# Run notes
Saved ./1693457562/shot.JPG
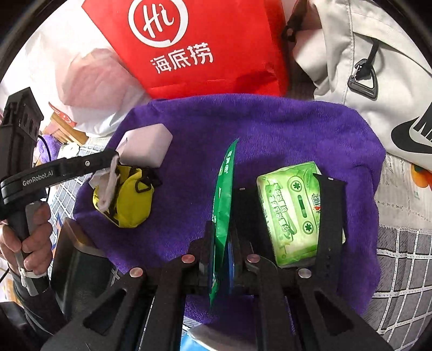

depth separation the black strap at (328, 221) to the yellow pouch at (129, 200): 2 inches.
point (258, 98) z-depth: 6 inches.
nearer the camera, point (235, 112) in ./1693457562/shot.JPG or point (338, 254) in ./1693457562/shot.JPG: Point (338, 254) in ./1693457562/shot.JPG.
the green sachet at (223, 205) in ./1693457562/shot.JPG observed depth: 4 inches.
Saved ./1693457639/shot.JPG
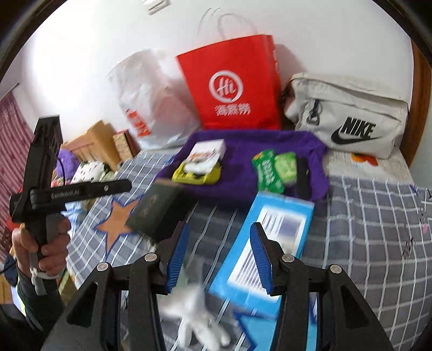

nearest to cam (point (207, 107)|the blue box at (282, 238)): The blue box at (282, 238).
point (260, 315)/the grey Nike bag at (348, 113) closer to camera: Point (260, 315).
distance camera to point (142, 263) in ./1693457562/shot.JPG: 6 inches.
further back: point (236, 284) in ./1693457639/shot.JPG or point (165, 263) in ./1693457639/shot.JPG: Point (236, 284) in ./1693457639/shot.JPG.
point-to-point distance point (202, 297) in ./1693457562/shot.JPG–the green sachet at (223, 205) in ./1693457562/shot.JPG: 3 inches.
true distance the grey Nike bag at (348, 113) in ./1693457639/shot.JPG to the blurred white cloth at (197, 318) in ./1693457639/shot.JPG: 18 inches.
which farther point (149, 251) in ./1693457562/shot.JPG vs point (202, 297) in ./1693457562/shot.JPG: Point (149, 251) in ./1693457562/shot.JPG.
